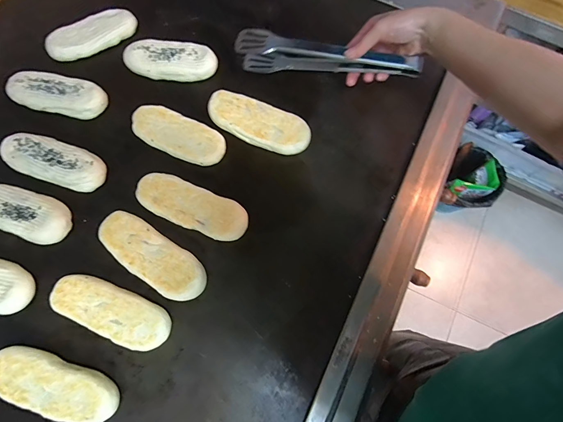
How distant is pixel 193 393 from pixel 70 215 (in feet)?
0.979

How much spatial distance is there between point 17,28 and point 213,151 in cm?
44.8

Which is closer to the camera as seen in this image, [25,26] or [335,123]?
[335,123]

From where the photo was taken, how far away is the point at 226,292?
43.9 centimetres

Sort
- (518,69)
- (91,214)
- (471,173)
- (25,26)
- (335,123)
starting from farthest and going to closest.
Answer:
(471,173) → (25,26) → (335,123) → (91,214) → (518,69)

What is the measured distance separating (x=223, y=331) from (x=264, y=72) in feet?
1.356

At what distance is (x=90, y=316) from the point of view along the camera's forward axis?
1.349ft

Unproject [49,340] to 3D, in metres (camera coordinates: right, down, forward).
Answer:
(-0.300, 0.167, 0.420)

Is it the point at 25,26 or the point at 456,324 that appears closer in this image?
the point at 25,26

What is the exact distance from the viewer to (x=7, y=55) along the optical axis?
563 millimetres

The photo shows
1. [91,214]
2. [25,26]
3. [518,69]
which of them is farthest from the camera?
[25,26]

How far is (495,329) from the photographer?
135.1 cm

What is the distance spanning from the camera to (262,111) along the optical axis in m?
0.503

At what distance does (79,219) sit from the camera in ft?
1.535

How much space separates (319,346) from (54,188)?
0.437 m

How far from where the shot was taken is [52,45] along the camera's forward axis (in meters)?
0.533

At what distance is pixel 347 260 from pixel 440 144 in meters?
0.242

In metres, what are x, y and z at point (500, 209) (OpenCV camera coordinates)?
(1.003, -0.007, 1.491)

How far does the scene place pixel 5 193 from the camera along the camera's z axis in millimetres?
455

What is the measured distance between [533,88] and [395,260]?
25.7cm

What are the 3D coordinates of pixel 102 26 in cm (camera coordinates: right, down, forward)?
(-29.8, -30.8, 54.4)

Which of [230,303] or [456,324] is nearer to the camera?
[230,303]

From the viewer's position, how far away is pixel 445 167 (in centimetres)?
50.5
